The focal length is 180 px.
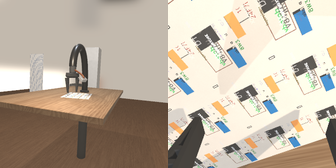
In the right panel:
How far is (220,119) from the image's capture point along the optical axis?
172 millimetres

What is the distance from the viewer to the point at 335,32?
0.400ft

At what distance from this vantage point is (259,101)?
0.157 m

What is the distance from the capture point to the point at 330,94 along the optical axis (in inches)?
5.81

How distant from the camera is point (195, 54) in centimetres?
14.0
